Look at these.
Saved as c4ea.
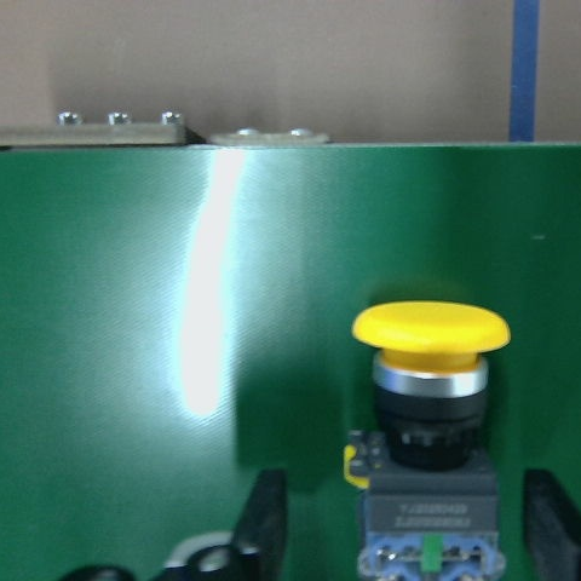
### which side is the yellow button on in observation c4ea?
right

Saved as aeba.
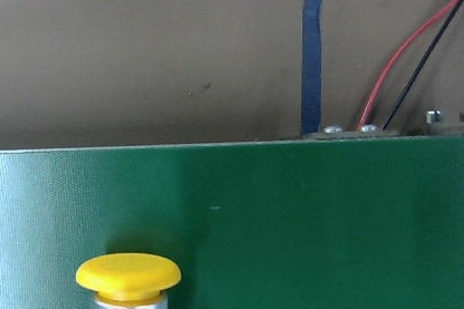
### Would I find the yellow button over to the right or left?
left

